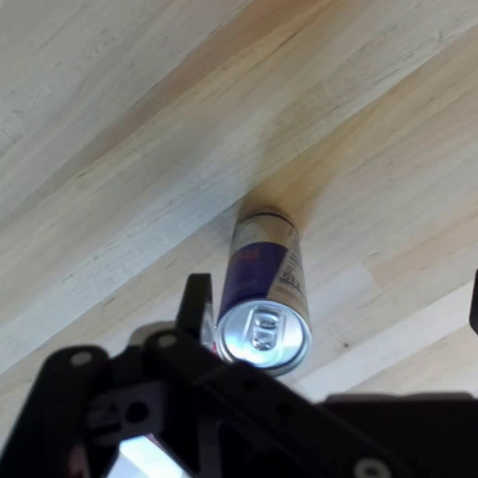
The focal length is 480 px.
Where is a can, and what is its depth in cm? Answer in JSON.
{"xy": [261, 285], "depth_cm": 26.4}
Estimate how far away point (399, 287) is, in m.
0.40
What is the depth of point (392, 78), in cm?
33.2
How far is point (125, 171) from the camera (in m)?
0.37
